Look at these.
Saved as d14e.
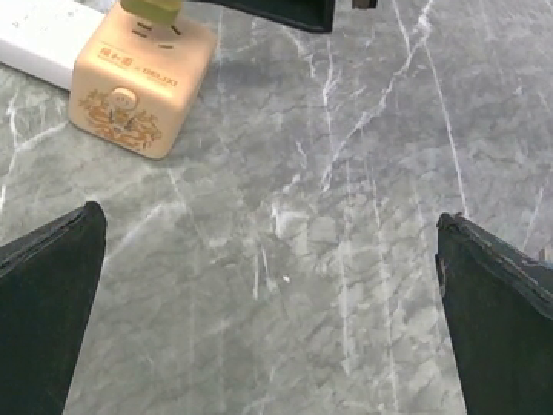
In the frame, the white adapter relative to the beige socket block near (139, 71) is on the left.
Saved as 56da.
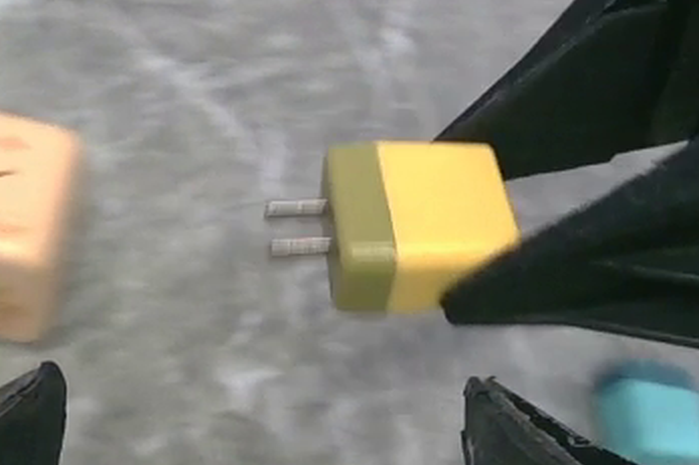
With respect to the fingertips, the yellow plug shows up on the right side of the frame.
